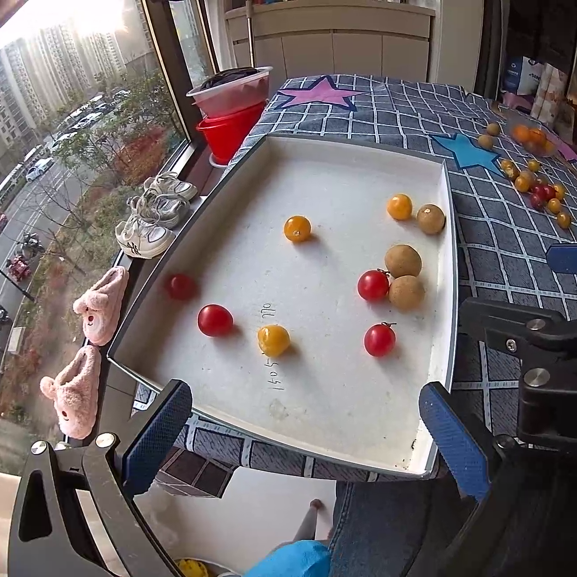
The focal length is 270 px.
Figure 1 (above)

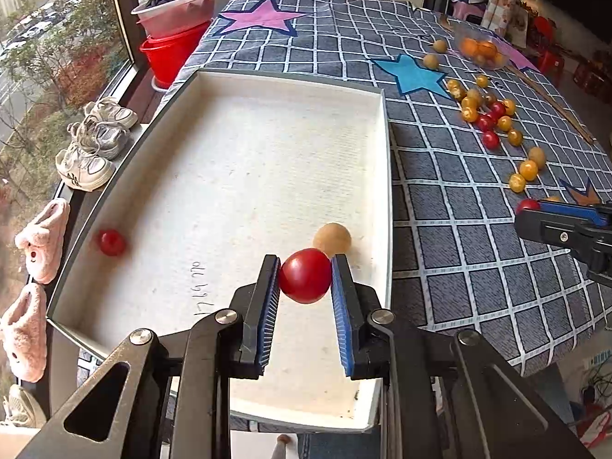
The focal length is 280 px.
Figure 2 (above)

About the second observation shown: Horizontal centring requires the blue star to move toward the left.
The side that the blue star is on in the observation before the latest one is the right.
